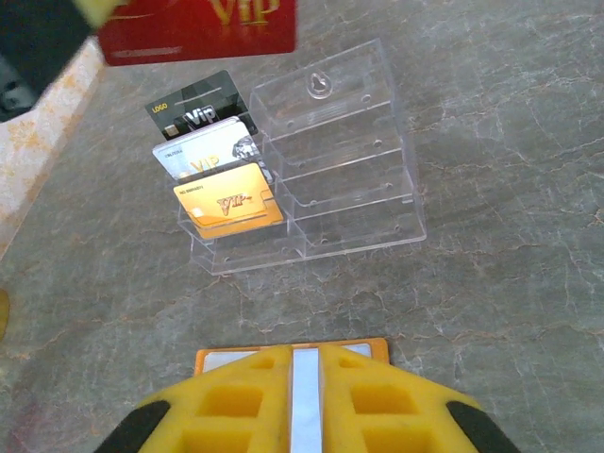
### Side offset from my fingertips to the red credit card at (145, 30)? Tell me briefly.
Just about 6.5 cm to the left.

### How far does the red credit card at (145, 30) lie from the point of view of this shot? Tell me briefly.
Its depth is about 14.6 cm.

